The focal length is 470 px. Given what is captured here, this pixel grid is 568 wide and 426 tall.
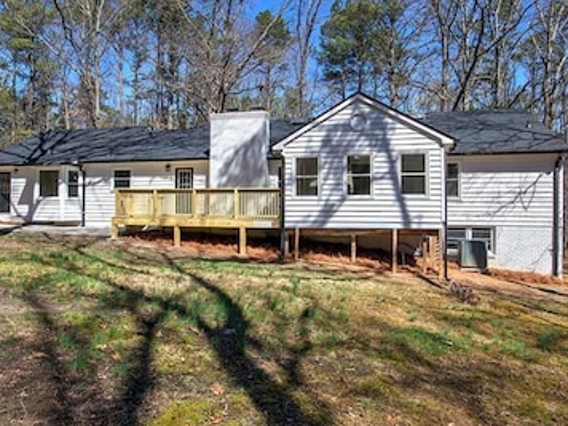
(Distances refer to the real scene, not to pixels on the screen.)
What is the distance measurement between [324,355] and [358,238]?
33.6 feet

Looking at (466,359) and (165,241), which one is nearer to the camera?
(466,359)

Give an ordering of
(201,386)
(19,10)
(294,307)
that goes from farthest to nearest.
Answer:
1. (19,10)
2. (294,307)
3. (201,386)

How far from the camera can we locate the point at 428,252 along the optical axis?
14657 mm

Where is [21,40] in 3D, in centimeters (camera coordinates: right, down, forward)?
(-1567, -1028, 2724)

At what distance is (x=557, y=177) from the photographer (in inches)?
578

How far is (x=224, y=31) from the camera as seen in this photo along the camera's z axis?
24.3m

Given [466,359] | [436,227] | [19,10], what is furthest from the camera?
[19,10]

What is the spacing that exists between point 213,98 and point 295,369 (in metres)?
21.7

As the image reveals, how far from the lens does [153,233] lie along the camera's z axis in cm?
1590

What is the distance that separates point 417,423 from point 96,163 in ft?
55.5

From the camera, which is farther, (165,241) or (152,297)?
(165,241)

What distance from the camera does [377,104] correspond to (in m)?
13.3

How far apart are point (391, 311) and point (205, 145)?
12158 mm

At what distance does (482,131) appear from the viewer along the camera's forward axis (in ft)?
53.2

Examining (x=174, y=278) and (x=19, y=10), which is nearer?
(x=174, y=278)

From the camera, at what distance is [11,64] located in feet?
97.5

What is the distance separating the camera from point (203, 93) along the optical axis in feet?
82.9

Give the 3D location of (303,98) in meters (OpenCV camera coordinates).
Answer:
(1.14, -6.84, 27.80)

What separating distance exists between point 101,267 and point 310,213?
669 cm

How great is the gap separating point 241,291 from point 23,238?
7.14 m

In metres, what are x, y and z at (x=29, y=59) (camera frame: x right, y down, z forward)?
(-16.58, -9.97, 29.76)

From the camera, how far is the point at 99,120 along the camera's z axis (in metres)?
28.0
